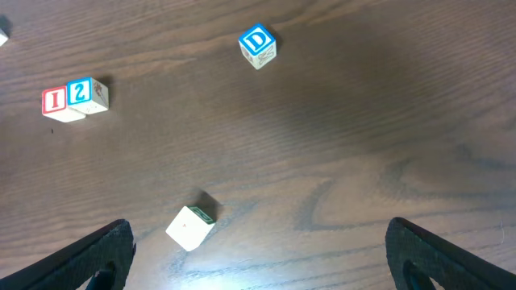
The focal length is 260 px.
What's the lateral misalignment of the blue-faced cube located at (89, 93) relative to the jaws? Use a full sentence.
The lateral shift required before the jaws line up with the blue-faced cube located at (89, 93) is 18.4 cm to the left.

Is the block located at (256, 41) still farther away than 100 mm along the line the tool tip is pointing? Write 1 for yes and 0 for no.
1

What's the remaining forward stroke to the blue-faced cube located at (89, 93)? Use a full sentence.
Along the gripper's pointing direction, the blue-faced cube located at (89, 93) lies ahead of the fingertips by 20.9 cm.

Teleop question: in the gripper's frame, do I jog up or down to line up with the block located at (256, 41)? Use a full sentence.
For pointing at the block located at (256, 41), the required vertical shift in the tool frame is up.

